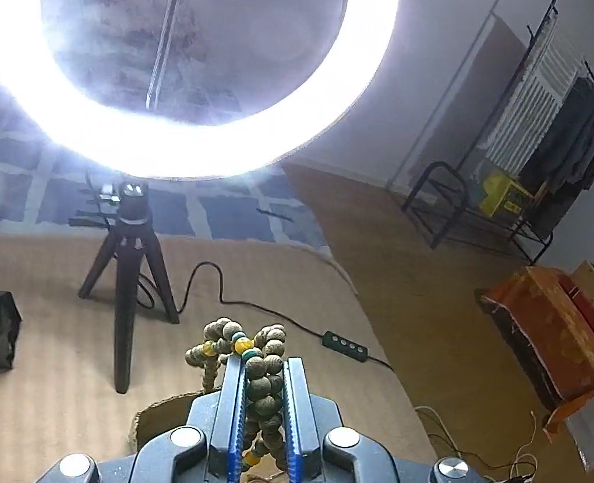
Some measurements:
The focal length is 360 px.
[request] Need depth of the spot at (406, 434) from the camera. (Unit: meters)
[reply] Around 0.41 m.
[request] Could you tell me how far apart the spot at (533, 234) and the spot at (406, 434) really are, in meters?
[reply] Roughly 2.59 m.
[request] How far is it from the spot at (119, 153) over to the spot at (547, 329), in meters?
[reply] I'd say 1.64 m.
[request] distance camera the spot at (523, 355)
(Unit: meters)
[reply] The camera is 1.33 m from the spot at (523, 355).
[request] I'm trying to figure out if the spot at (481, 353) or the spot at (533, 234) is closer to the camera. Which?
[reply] Closer: the spot at (481, 353)
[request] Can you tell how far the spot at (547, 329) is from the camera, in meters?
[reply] The depth is 1.24 m.
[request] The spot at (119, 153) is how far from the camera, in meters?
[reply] I'd say 0.22 m.
